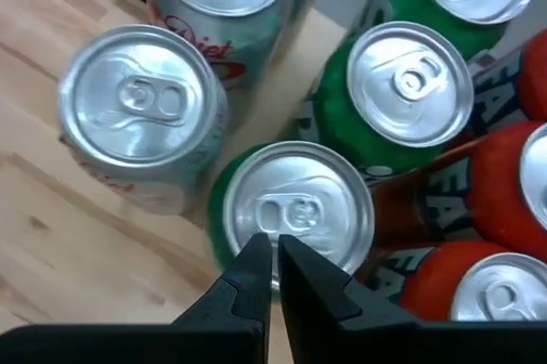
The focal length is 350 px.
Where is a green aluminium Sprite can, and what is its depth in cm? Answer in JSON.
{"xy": [386, 108], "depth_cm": 13.8}
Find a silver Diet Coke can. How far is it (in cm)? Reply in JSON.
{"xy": [232, 27], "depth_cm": 14.1}
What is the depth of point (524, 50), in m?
0.18
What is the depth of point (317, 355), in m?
0.07
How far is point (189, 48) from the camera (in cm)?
13.1
